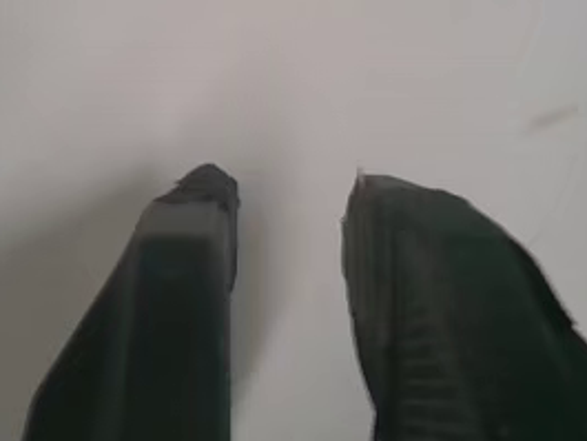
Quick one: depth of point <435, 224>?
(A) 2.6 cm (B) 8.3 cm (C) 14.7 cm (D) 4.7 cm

(B)

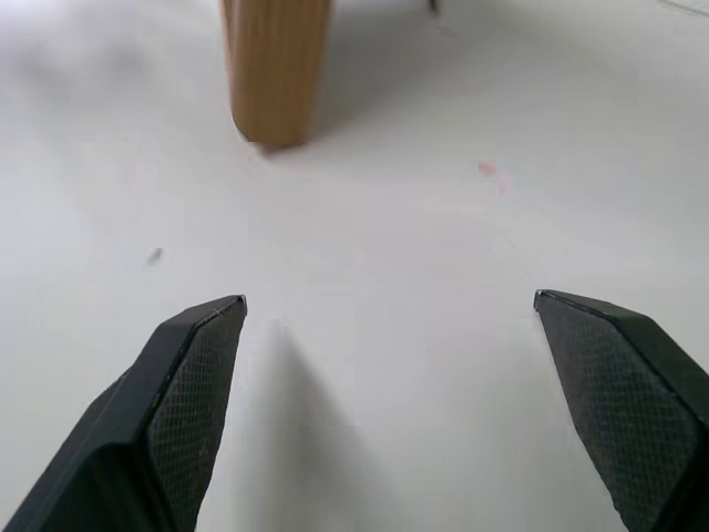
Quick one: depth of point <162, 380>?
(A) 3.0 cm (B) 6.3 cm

(B)

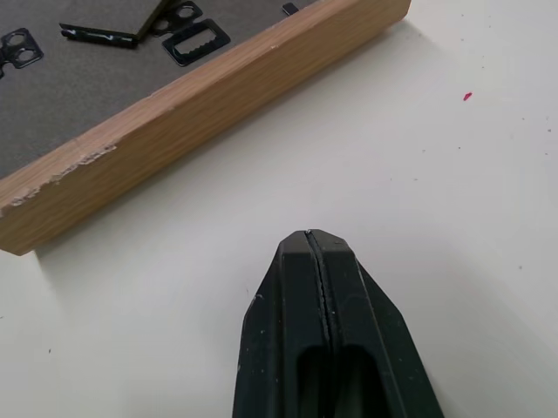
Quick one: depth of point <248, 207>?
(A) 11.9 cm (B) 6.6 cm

(A)

